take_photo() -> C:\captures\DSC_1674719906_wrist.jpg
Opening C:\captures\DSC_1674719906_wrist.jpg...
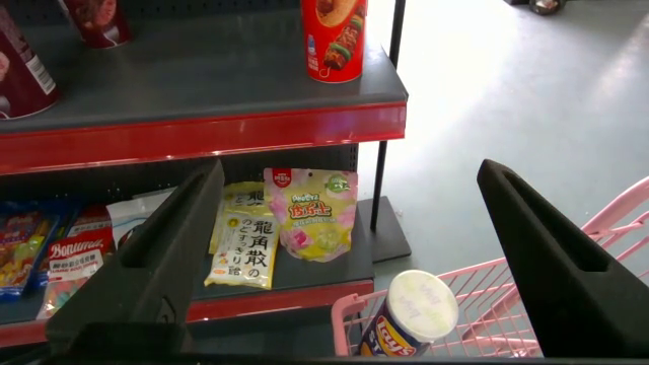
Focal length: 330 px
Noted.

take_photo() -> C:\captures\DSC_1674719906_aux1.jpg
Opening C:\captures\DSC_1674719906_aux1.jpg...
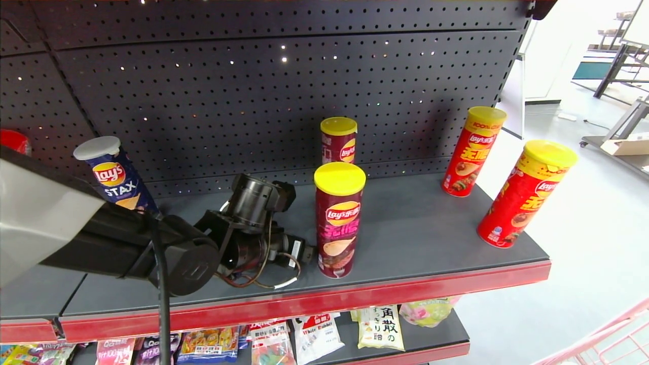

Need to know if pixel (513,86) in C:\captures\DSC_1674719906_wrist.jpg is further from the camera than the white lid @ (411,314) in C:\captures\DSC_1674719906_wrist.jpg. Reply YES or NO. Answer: YES
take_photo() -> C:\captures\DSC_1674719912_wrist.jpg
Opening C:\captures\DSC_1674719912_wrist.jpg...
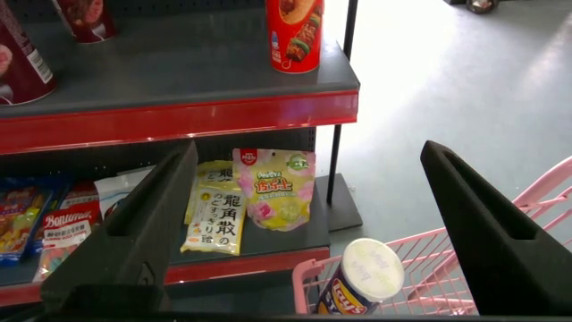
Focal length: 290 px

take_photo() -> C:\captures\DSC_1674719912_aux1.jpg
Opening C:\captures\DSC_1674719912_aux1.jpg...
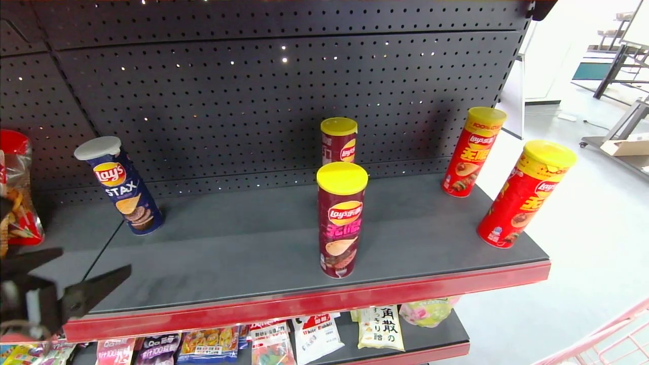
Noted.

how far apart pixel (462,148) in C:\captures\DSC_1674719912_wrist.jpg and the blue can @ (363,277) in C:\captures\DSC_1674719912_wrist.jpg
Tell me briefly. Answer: My estimate is 66.1 inches.
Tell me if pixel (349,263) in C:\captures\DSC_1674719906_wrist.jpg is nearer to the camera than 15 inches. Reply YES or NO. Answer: NO
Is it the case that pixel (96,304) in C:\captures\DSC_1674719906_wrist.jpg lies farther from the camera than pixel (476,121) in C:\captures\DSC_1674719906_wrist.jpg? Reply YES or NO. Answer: NO
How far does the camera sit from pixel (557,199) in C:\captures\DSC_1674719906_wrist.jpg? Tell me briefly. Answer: Roughly 61.8 inches from the viewpoint.
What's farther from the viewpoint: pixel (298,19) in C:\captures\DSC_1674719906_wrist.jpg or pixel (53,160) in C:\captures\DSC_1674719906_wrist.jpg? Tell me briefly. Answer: Pixel (298,19) in C:\captures\DSC_1674719906_wrist.jpg, by depth.
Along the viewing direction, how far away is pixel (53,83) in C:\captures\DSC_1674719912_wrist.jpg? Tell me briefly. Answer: Estimated at 14.2 inches.
